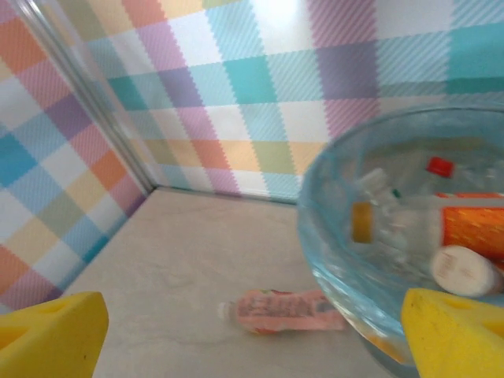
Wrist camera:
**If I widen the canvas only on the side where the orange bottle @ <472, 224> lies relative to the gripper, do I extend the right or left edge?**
right

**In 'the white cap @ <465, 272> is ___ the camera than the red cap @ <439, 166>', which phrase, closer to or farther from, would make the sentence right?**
closer to

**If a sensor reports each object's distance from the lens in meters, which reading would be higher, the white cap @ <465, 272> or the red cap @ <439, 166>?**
the red cap

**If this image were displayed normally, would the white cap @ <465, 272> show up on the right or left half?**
right

